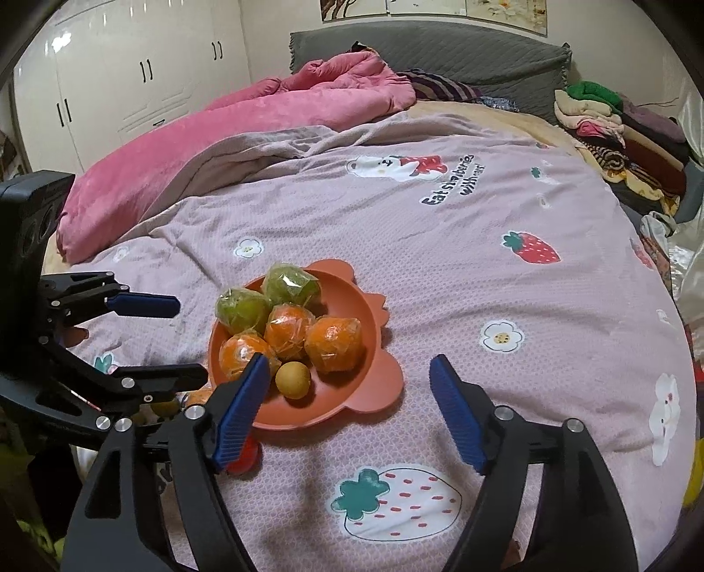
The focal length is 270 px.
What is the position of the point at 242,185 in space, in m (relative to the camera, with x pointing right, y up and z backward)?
(-0.181, 0.178, -0.410)

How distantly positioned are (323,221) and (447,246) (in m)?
0.141

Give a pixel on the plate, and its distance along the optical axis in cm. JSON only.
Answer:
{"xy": [374, 387], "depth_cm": 15.6}

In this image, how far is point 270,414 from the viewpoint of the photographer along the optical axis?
0.541 feet

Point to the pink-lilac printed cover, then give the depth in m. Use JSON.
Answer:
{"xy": [484, 247], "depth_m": 0.260}

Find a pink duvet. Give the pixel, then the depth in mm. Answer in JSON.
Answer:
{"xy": [236, 119], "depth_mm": 453}

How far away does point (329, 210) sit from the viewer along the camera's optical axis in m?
0.320

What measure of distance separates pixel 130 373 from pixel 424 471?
0.170m

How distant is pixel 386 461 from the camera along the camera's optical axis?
13.6 centimetres

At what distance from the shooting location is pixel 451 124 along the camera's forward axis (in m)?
0.549

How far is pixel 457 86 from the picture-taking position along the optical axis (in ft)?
3.677

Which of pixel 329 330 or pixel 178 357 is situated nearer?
pixel 329 330

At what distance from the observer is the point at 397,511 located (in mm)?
115

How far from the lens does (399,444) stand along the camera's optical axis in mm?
142

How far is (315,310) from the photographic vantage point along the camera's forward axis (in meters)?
0.226

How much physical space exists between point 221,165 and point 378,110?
1.881ft

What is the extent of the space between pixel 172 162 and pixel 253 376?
47.5 cm

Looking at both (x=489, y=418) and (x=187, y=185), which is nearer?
(x=489, y=418)

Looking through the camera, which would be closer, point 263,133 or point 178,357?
point 178,357

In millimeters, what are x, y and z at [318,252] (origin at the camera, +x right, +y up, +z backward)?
(-32, 39, -278)
